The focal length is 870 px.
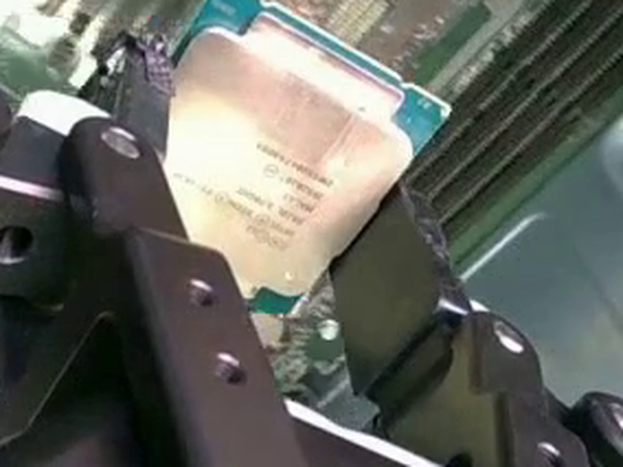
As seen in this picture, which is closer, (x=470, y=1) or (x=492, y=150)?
(x=470, y=1)

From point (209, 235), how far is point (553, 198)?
0.18 metres

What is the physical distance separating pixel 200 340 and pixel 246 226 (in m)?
0.07

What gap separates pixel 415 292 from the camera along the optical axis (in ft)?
0.44

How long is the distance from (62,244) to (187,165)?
1.79 inches

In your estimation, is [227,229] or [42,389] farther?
[227,229]

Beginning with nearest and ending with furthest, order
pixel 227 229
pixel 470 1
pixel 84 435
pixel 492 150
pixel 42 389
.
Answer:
1. pixel 84 435
2. pixel 42 389
3. pixel 227 229
4. pixel 470 1
5. pixel 492 150

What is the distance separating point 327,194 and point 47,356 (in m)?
0.07

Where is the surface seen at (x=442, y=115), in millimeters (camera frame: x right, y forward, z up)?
(21, 149, 20)

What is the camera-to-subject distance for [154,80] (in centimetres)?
13.2

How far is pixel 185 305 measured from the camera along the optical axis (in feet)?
0.27

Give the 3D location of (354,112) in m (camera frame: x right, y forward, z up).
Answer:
(0.007, 0.143, 0.020)

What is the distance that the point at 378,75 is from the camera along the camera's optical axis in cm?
14.5

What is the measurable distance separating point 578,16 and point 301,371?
0.17 meters

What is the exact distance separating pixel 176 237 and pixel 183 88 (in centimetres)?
5.0

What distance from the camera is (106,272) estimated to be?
0.09 meters

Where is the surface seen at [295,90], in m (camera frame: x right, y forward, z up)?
(-0.003, 0.140, 0.023)

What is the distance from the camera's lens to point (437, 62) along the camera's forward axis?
0.28 metres

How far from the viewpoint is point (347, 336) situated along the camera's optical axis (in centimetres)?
14.6

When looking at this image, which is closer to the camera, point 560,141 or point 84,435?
point 84,435

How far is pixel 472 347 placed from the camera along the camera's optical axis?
0.12 meters

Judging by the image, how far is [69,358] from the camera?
0.296 feet

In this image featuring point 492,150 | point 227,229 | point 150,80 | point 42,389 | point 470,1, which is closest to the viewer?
point 42,389
